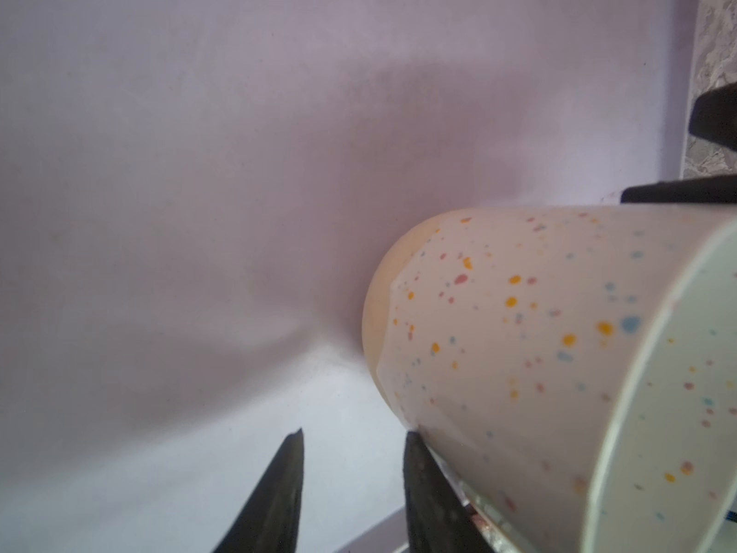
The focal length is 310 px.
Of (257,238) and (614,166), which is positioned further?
(614,166)

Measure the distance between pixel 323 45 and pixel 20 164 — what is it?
0.310ft

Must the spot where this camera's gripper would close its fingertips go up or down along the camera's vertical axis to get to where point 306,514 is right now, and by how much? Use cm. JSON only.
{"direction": "down", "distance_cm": 5.2}

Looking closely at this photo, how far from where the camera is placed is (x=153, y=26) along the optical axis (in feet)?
0.28

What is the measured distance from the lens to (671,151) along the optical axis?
0.700 feet

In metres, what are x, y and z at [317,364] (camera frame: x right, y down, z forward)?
(-0.022, 0.034, 0.130)

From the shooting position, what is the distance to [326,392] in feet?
0.44

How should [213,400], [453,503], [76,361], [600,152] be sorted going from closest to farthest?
[453,503]
[76,361]
[213,400]
[600,152]

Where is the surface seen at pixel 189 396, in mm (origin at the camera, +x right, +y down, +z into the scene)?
(-64, 40, 109)

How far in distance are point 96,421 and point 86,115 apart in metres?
0.09

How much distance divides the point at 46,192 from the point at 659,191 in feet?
0.59

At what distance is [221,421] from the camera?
0.379 feet

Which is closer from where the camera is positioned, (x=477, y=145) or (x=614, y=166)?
(x=477, y=145)

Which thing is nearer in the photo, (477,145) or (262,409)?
(262,409)

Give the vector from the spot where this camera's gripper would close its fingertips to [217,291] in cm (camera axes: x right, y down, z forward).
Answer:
(-4.9, -4.4, 1.0)

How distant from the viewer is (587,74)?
0.17m

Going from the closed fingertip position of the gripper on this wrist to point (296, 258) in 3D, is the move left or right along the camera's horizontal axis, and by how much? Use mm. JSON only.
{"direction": "left", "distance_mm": 23}

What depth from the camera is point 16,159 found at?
0.08m

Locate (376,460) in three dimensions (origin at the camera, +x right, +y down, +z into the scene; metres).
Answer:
(0.003, 0.084, 0.154)

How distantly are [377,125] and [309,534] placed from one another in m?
0.17

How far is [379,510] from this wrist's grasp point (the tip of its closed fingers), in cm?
9.1

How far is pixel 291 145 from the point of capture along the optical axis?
108mm

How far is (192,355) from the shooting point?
0.349 feet

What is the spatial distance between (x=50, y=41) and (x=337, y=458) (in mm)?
166

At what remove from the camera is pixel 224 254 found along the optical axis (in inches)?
4.12

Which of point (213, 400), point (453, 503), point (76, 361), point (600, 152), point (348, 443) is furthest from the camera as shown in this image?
point (600, 152)

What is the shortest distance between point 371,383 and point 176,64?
132 millimetres
